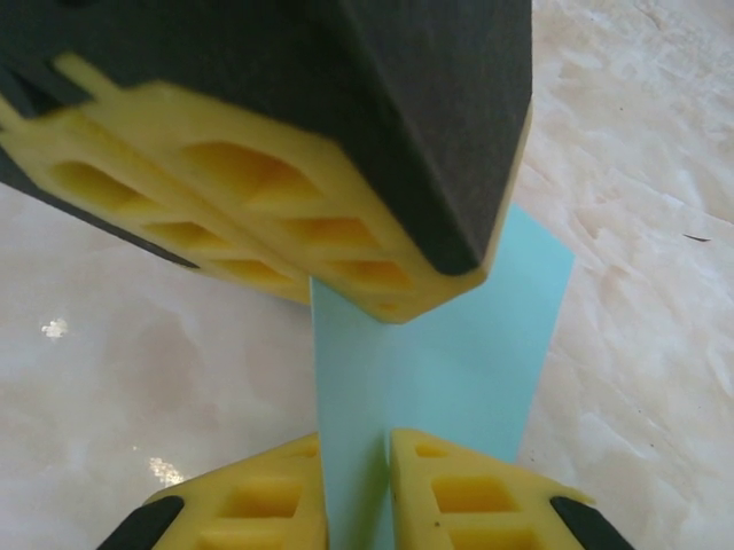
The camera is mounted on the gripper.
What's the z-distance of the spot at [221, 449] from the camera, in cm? 10.2 cm
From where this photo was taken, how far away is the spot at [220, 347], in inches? 4.4 in
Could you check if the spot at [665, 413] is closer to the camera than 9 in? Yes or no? yes
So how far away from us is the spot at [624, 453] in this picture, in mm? 133 mm
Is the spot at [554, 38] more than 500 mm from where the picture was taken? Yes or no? no
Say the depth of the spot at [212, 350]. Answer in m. 0.112 m
